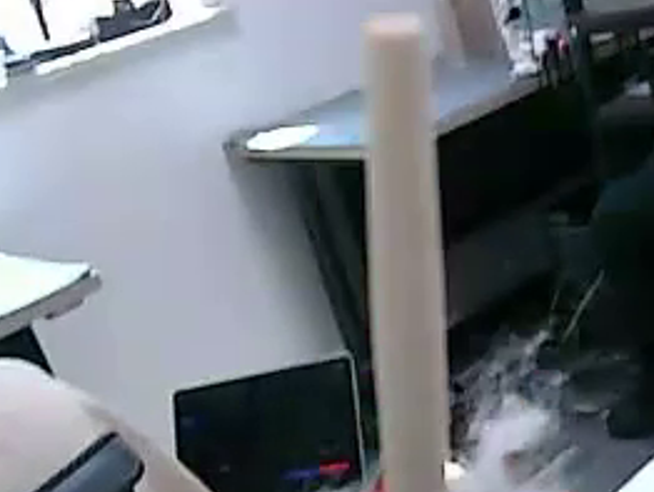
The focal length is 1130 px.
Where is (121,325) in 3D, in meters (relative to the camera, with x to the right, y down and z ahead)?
(-0.390, 0.154, 2.211)

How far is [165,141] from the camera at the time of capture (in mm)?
2237

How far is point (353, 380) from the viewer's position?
131.1cm

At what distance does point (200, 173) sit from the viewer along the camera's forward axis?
2275mm

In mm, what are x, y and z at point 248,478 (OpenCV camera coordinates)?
(-93, 276, 1349)

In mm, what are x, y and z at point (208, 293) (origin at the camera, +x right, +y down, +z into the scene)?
(-235, 96, 2302)

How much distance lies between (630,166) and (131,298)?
99.1cm

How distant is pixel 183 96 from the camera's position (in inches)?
88.60

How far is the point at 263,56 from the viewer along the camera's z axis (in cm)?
233.0

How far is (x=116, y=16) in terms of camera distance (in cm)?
221.9

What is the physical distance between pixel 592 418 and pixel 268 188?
2.651 feet

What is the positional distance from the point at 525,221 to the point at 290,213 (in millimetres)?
497

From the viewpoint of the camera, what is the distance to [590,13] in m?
2.065

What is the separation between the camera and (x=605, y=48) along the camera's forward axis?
212.0cm

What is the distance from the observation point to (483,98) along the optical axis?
6.863 ft
